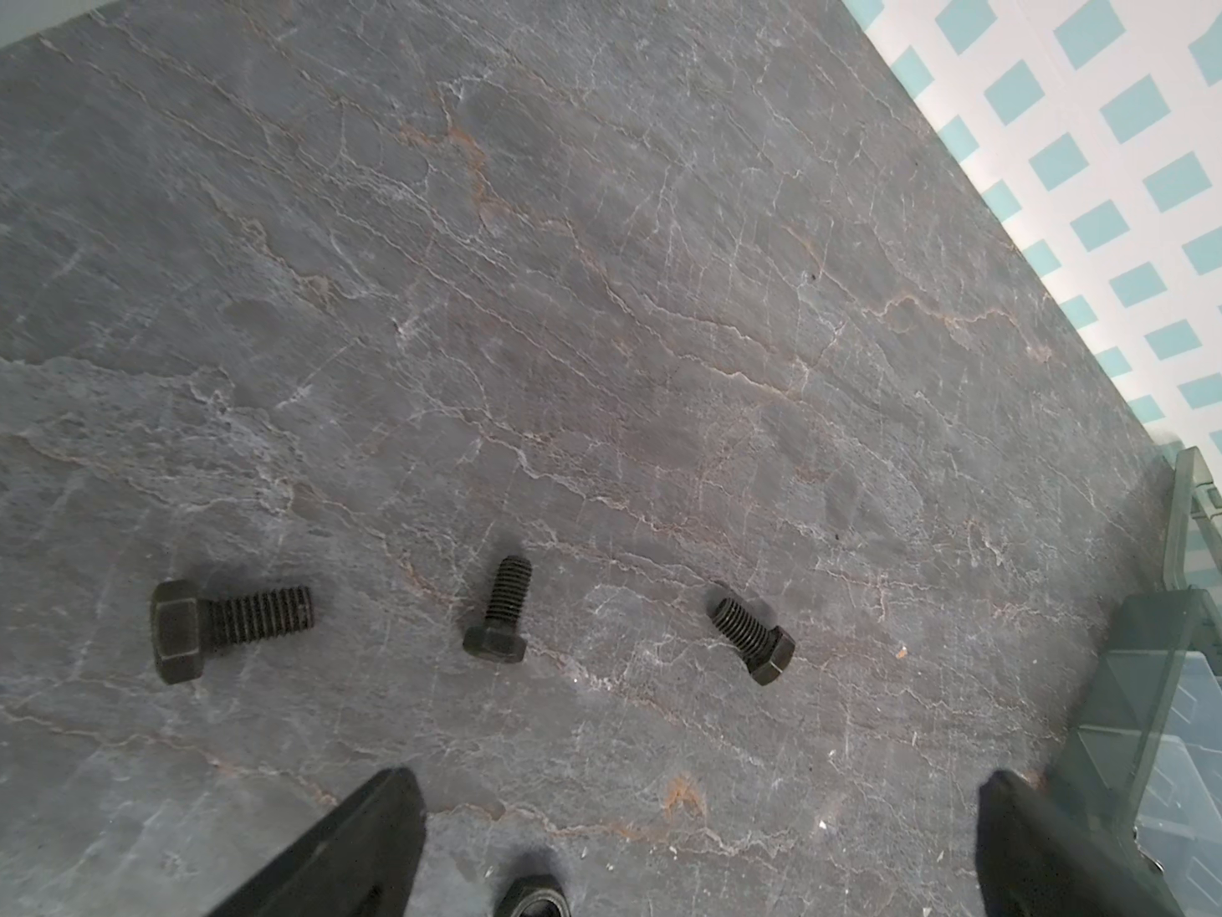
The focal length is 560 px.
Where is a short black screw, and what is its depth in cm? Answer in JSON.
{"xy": [762, 642], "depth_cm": 23.3}
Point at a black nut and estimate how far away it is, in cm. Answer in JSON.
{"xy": [534, 908], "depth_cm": 18.3}
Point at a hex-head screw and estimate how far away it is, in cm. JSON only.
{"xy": [199, 625], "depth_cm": 14.2}
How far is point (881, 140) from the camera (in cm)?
37.7
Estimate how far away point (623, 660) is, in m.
0.218
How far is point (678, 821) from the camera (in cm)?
21.7
